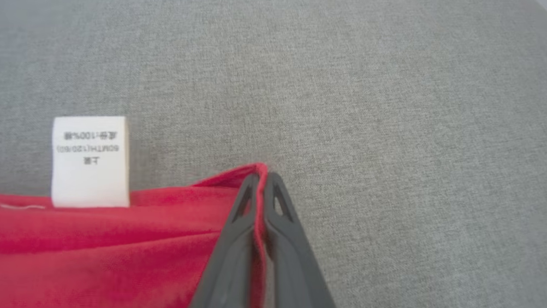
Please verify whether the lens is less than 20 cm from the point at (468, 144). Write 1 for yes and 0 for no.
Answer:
1
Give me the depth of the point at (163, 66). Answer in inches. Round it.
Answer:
6
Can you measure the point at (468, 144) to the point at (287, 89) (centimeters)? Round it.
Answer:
11
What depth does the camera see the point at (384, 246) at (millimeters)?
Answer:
123
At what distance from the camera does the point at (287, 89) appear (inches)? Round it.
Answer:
6
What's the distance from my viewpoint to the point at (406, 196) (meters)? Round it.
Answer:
0.14
